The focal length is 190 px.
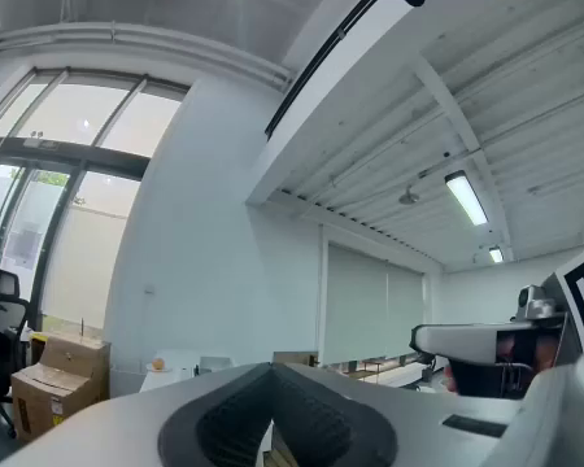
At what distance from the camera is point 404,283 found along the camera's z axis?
13.130 ft

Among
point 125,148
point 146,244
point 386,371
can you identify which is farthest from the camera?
point 386,371

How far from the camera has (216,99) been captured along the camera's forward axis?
263.8 centimetres

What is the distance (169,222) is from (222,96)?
7.402ft

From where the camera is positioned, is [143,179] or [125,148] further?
[125,148]

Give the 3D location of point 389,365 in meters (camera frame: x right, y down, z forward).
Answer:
(2.023, 2.556, 3.176)

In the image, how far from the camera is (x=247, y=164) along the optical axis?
251.8 cm

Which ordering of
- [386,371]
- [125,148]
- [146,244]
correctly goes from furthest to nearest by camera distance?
[386,371] > [125,148] > [146,244]

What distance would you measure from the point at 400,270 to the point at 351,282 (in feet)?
5.613

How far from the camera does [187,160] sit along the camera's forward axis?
211.1cm

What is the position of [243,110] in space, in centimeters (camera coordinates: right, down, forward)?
(-72.0, -193.3, 281.4)

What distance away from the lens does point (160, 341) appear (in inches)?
54.57

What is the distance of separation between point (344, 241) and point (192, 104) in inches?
120.88

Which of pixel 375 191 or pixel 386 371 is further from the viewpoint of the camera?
pixel 386 371

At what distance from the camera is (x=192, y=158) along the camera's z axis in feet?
7.046

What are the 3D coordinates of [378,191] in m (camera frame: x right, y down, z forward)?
(1.066, -0.539, 2.359)

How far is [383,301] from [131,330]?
3.883 meters

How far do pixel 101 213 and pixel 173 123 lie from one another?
4.641 feet

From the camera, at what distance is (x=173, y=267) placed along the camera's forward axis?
5.501 feet

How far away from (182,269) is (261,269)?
85.1cm

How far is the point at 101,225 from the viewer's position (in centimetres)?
166.1

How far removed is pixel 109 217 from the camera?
1.734 metres

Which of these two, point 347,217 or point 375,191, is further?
point 347,217
